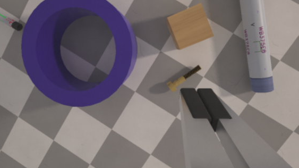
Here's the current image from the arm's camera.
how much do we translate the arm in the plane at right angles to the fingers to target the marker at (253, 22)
0.074 meters to the right, 0.027 meters up

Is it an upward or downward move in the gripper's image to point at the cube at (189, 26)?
up

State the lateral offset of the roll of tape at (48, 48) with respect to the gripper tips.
0.126 meters to the left

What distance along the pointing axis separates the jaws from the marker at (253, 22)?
about 0.081 meters

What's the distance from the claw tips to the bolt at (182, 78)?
about 0.085 meters

